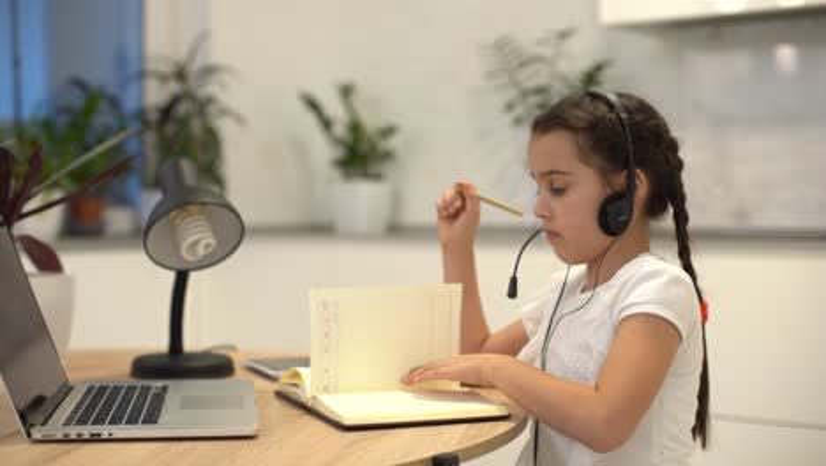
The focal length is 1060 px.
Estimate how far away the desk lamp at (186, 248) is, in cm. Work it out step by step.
Edges: (188, 159), (168, 378)
Actual size ~ 35.1 cm
Apparent size = sqrt((188 - 168)**2 + (378 - 159)**2) = 220 px
Distance from the camera = focal length * actual size / apparent size = 1060 * 35.1 / 220 = 169.1 cm
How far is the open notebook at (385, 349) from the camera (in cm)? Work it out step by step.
Edges: (276, 390), (510, 414)
Actual size ~ 32.8 cm
Apparent size = sqrt((510 - 276)**2 + (414 - 390)**2) = 235 px
Distance from the camera = focal length * actual size / apparent size = 1060 * 32.8 / 235 = 147.9 cm
